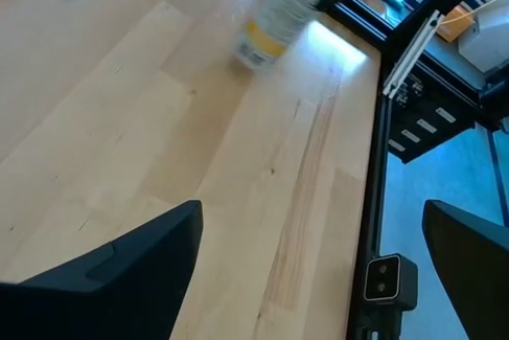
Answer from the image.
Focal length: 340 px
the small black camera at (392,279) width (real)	1.9 in
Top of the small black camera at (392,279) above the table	2.3 in
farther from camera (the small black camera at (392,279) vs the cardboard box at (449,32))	The cardboard box
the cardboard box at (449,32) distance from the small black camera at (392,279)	127.5 in
